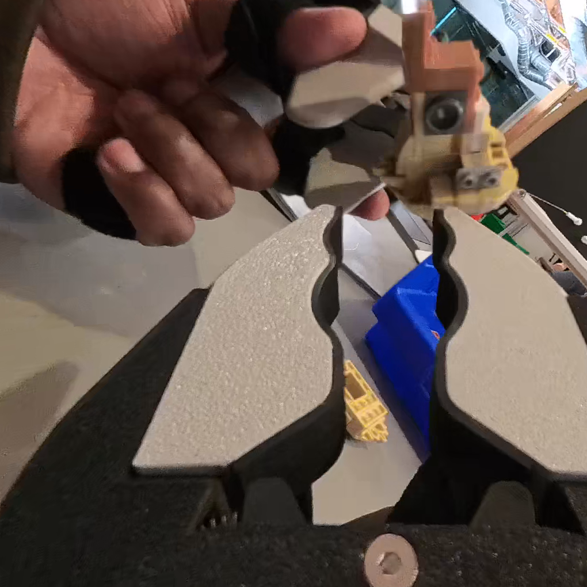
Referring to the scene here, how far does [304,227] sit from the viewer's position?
0.379 feet

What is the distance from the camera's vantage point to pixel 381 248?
1.732 ft

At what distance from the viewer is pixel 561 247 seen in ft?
1.92

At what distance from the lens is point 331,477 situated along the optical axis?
0.800 ft

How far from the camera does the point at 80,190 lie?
0.18 m

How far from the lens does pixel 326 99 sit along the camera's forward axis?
0.497 feet

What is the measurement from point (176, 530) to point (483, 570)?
0.118 feet

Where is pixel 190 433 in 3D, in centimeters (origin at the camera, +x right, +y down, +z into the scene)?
(-1.3, 1.9, 7.4)

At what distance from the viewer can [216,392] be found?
0.08m

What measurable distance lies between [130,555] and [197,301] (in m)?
0.04

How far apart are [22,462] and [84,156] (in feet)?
0.33

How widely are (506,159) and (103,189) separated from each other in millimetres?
143

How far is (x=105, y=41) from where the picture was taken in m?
0.17

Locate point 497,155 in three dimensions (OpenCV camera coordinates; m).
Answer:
(0.071, -0.048, 0.145)

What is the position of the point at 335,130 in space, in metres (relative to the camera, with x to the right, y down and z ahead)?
(0.020, -0.074, 0.201)

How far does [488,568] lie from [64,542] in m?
0.05

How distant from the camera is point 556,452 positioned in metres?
0.06
